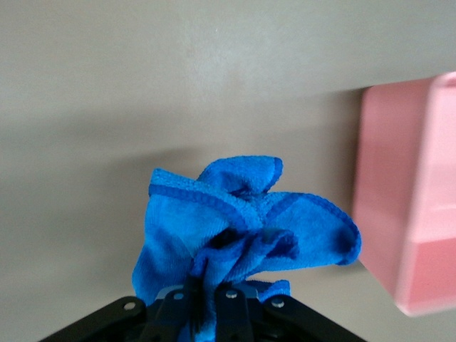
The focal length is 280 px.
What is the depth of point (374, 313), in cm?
41.9
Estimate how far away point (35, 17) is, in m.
0.23
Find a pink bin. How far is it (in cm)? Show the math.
Location: (404, 209)
Endpoints: (404, 82), (404, 312)
Size in pixels = 312 - 82 = 230 px
Actual size: about 23.3 cm
Depth = focal length * actual size / size in pixels = 280 * 23.3 / 230 = 28.4 cm
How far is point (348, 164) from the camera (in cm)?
33.4
